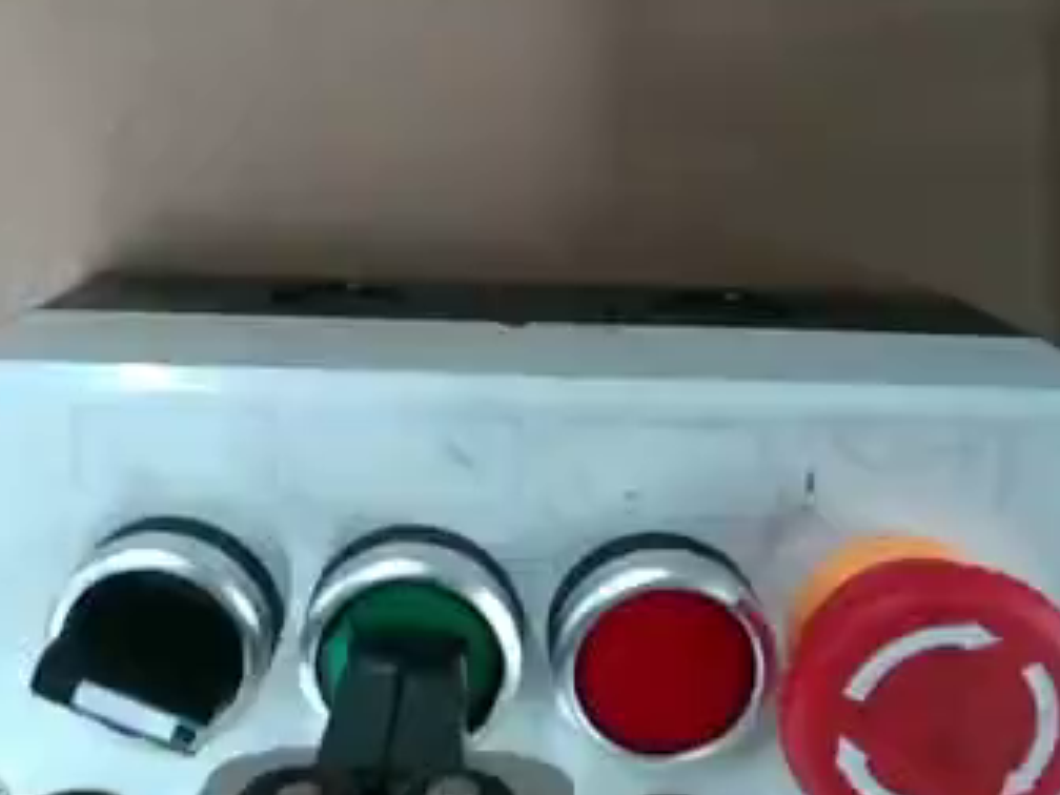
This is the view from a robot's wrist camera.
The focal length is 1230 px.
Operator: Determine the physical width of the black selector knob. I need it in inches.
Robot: Approximately 1 inch
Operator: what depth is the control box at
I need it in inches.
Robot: Approximately 7 inches
